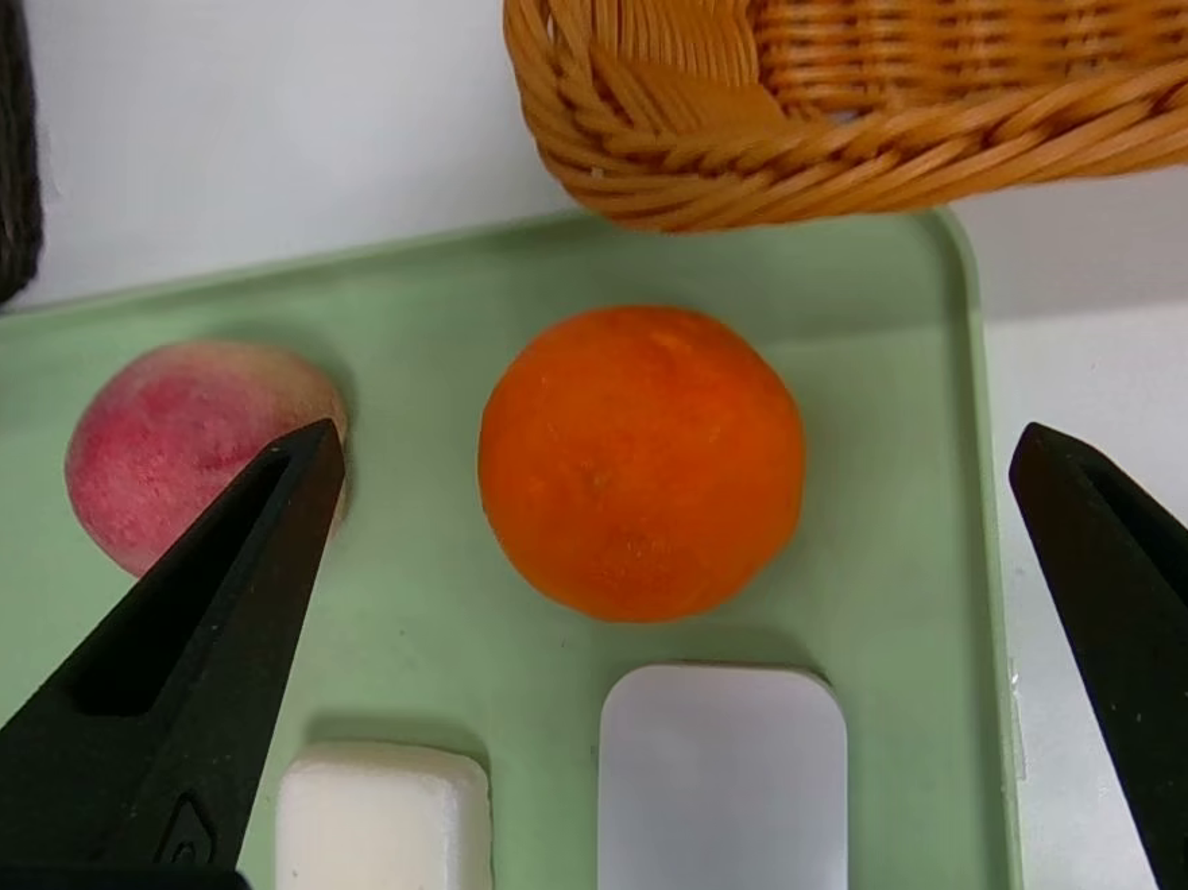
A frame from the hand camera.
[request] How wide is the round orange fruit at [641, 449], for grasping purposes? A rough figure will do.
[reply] 7 cm
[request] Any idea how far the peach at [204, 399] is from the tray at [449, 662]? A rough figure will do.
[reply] 10 cm
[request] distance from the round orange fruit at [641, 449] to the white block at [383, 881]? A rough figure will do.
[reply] 15 cm
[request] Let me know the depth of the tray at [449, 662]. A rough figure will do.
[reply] 27 cm
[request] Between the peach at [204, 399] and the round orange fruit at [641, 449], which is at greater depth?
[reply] the peach
